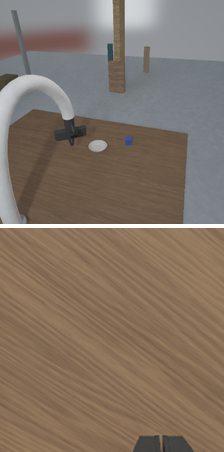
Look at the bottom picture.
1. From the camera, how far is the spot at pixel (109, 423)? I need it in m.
0.192m.
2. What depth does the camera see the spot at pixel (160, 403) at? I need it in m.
0.187m.
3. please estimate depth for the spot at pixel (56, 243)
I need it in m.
0.164m.
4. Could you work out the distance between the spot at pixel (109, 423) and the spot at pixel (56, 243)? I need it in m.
0.102m.
